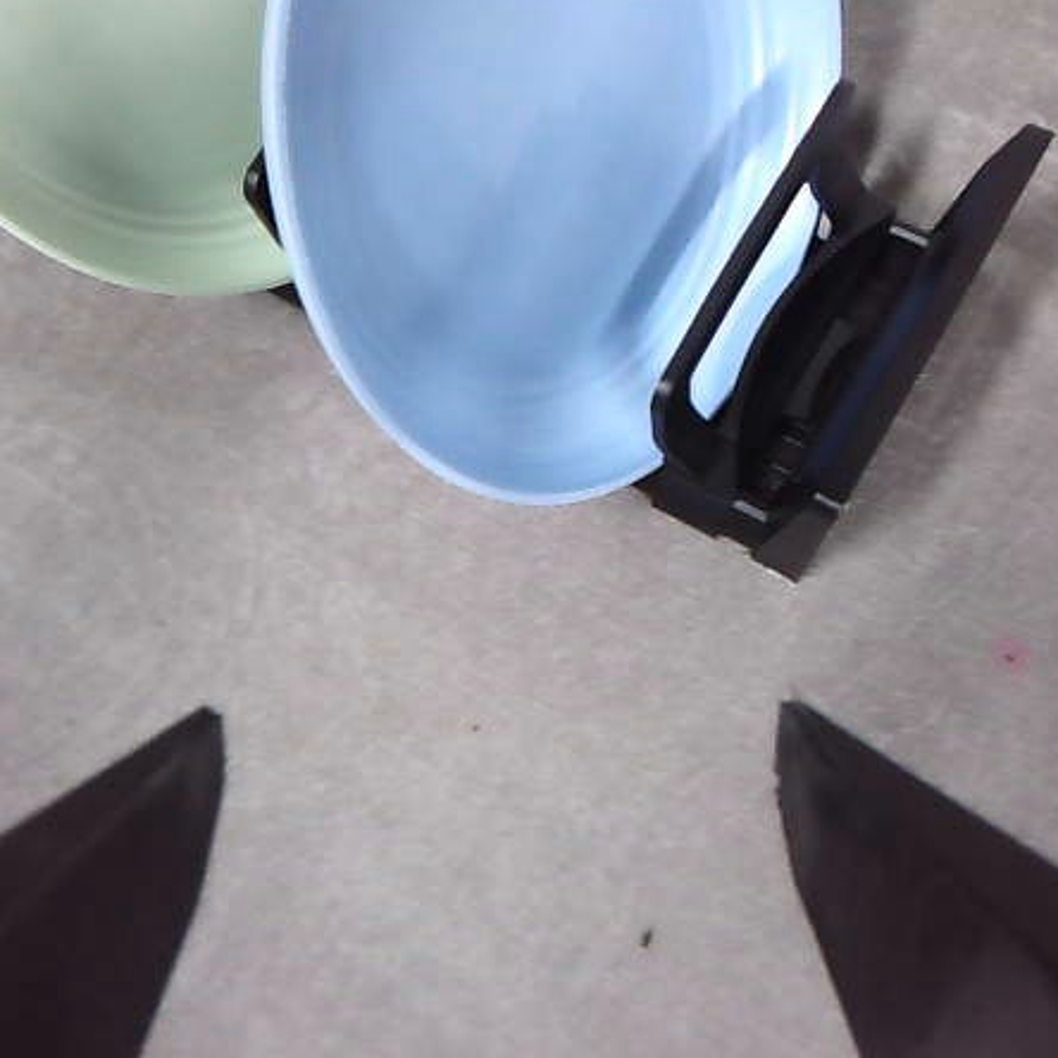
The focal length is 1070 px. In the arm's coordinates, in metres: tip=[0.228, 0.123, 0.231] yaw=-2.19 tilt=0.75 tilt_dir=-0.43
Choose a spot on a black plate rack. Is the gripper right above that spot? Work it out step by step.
Black plate rack: at (758, 475)
Going straight down, the gripper lands at: (615, 832)
Offset right in the picture ≈ 0.047 m
Offset up in the picture ≈ 0.100 m
Picture right, in the arm's axes = (cos(yaw), sin(yaw)) = (cos(-2.19), sin(-2.19)) = (-0.580, -0.814)
Picture up, in the arm's axes = (-sin(yaw), cos(yaw)) = (0.814, -0.580)
Move = offset right × picture right + offset up × picture up = 0.047 × (-0.580, -0.814) + 0.100 × (0.814, -0.580) = (0.054, -0.096) m
Goal = tip + move = (0.228, 0.123) + (0.054, -0.096) = (0.282, 0.027) m
Length of the move = √(0.054² + (-0.096)²) = 0.110 m
Lined up (within 0.02 m)? 0.110 ≥ 0.02, so no
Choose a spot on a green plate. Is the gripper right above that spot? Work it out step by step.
Green plate: at (65, 63)
Going straight down, the gripper lands at: (615, 832)
Offset right in the picture ≈ -0.145 m
Offset up in the picture ≈ 0.206 m
Picture right, in the arm's axes = (cos(yaw), sin(yaw)) = (cos(-2.19), sin(-2.19)) = (-0.580, -0.814)
Picture up, in the arm's axes = (-sin(yaw), cos(yaw)) = (0.814, -0.580)
Move = offset right × picture right + offset up × picture up = -0.145 × (-0.580, -0.814) + 0.206 × (0.814, -0.580) = (0.252, -0.001) m
Goal = tip + move = (0.228, 0.123) + (0.252, -0.001) = (0.480, 0.122) m
Length of the move = √(0.252² + (-0.001)²) = 0.252 m
Lined up (within 0.02 m)? 0.252 ≥ 0.02, so no
